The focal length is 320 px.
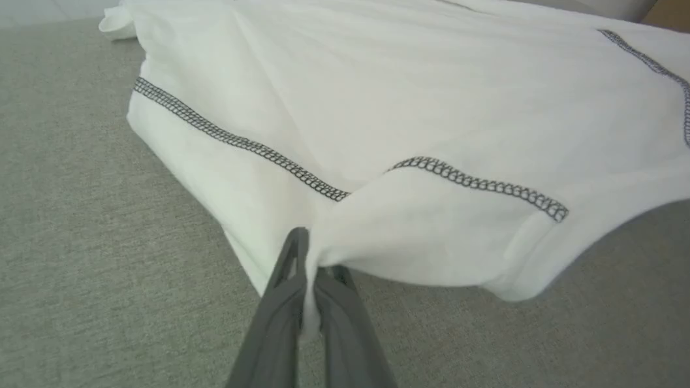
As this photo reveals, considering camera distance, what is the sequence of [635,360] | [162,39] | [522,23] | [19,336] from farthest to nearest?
1. [522,23]
2. [162,39]
3. [635,360]
4. [19,336]

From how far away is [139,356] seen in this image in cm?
12.5

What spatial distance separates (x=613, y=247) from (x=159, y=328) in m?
0.241

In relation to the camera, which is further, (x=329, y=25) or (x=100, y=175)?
(x=329, y=25)

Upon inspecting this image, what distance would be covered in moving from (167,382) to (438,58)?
0.265m

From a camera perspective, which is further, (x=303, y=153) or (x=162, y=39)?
(x=162, y=39)

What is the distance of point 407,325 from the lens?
151 millimetres

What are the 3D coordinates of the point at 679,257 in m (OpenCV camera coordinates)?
(0.200, 0.038, 0.199)

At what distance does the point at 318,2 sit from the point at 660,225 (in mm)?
308

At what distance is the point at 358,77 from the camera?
22.5 cm

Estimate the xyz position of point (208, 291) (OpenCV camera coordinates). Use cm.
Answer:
(-6.1, 4.3, 14.1)

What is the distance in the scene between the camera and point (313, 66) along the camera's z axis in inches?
8.90

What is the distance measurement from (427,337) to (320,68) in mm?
179

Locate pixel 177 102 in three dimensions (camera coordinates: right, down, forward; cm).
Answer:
(-9.2, -5.0, 17.1)

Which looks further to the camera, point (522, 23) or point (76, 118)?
point (522, 23)

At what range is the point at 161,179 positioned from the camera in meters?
0.165

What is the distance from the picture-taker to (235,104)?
7.31 inches

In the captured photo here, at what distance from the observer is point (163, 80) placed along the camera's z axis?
0.596 ft

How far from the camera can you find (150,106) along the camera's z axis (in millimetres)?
165

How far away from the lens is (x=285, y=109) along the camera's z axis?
0.637 ft

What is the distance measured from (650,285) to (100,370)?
0.273 meters

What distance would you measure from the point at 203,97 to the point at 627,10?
116.8 cm

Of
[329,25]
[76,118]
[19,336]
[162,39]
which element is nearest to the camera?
[19,336]
